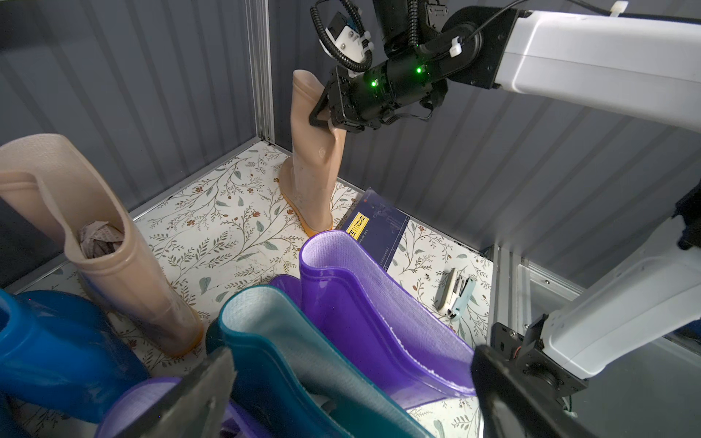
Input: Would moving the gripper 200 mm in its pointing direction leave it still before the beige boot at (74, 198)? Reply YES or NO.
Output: NO
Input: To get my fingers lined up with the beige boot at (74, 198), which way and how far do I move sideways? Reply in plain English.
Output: Lining my fingers up with the beige boot at (74, 198) takes a sideways move of 238 mm left.
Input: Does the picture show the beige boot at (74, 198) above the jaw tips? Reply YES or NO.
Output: YES.
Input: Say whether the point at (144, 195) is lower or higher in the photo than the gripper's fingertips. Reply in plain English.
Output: The point at (144, 195) is higher in the photo.
